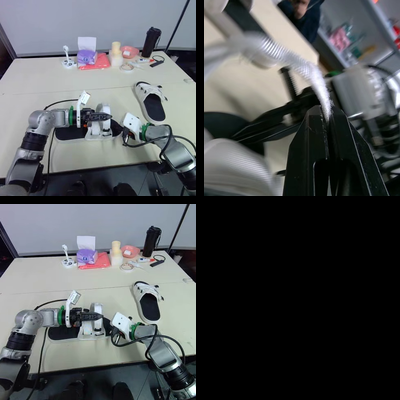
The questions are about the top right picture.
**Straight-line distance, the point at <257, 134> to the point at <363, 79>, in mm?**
Estimated: 107 mm.

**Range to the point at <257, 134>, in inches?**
The depth is 6.1 in.

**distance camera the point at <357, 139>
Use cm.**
Roughly 6.6 cm.

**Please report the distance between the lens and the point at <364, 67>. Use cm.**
Approximately 13.2 cm.

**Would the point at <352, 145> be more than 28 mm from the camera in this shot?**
yep

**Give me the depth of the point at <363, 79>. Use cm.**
Roughly 13.0 cm.

